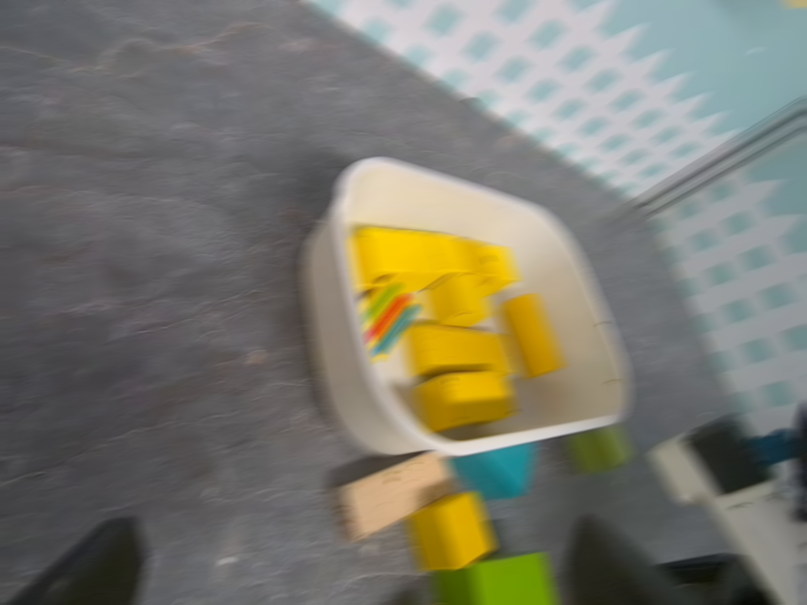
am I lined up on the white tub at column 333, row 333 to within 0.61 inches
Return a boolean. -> False
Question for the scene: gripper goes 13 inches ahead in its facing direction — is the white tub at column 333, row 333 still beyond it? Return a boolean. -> False
